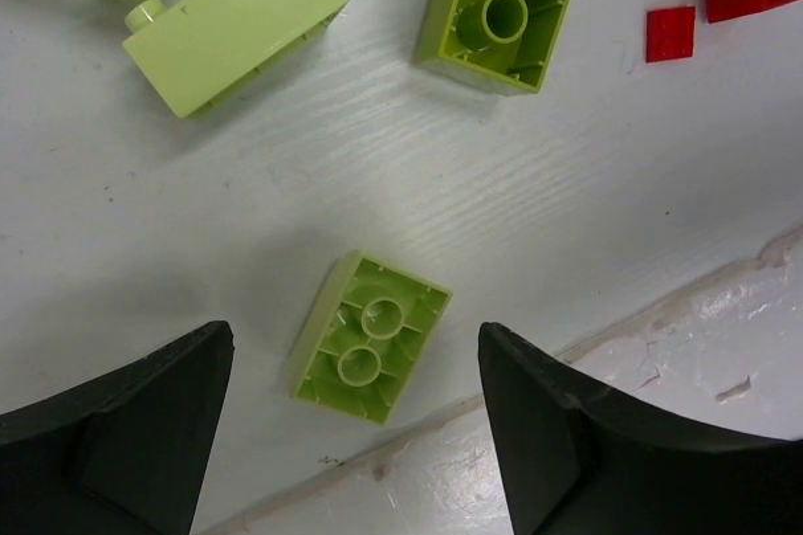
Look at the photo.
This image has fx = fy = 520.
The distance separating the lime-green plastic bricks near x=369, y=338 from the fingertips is 0.8 centimeters.
